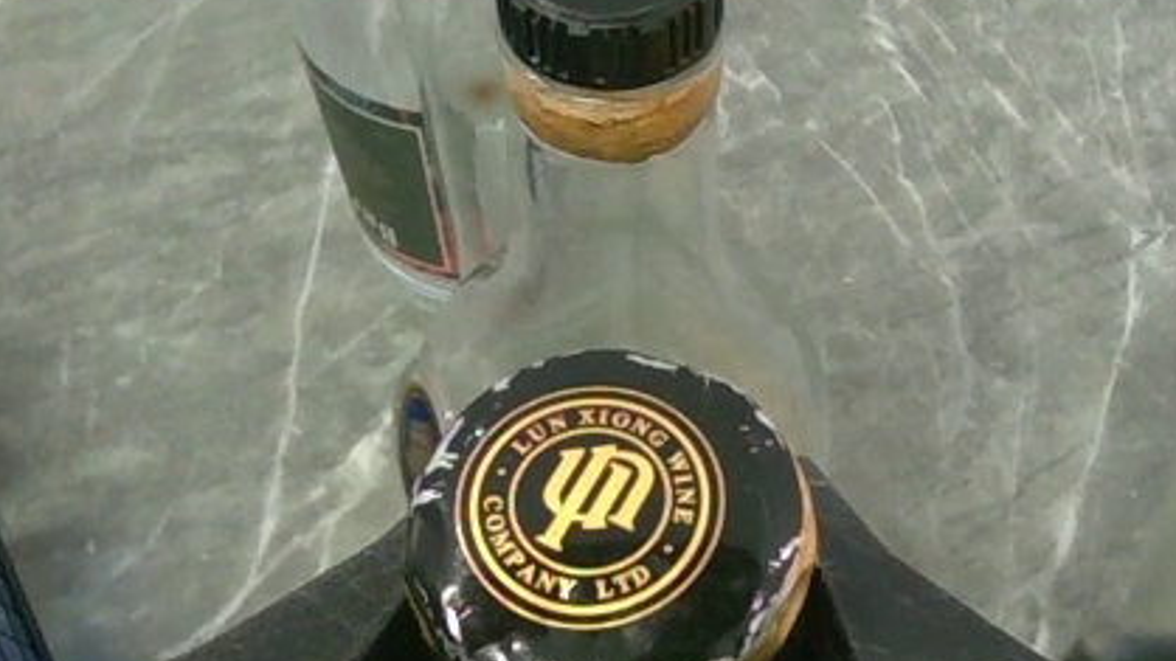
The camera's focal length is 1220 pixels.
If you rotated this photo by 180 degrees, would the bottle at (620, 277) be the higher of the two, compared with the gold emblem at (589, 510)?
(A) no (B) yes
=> (A)
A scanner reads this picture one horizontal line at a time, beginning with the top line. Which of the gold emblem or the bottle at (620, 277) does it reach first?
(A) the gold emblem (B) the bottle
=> (B)
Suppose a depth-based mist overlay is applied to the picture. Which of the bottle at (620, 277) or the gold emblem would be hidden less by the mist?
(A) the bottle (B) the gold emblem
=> (B)
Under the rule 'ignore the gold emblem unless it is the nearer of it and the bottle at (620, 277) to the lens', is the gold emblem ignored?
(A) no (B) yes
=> (A)
